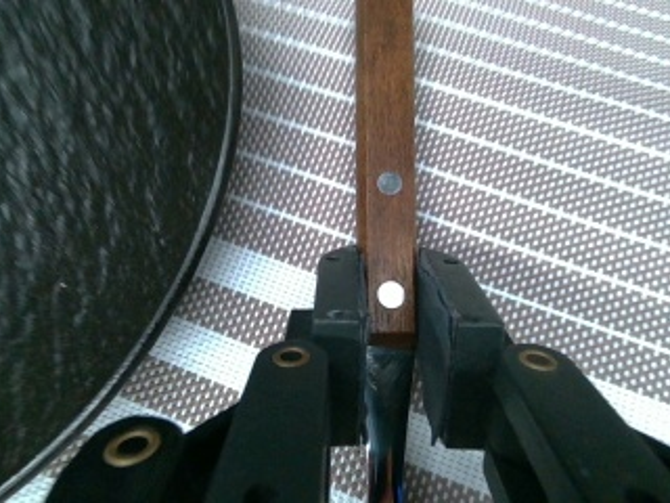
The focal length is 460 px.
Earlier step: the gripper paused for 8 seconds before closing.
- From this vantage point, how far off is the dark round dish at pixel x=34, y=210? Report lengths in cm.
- Estimated at 12.0 centimetres.
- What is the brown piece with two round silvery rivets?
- A wooden utensil handle
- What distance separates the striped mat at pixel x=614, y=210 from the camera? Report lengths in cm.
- Roughly 12.0 centimetres from the viewpoint.
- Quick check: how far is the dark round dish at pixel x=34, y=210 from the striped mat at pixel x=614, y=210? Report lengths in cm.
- About 15.4 centimetres apart.
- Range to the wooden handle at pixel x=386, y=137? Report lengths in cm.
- Maybe 9.2 centimetres.
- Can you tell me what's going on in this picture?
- Black gripper jaws are around a utensil with a brown wooden handle, over a striped woven surface beside a dark round object.
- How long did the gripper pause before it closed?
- 8 seconds
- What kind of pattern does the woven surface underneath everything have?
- White stripes and small brown-and-white checks
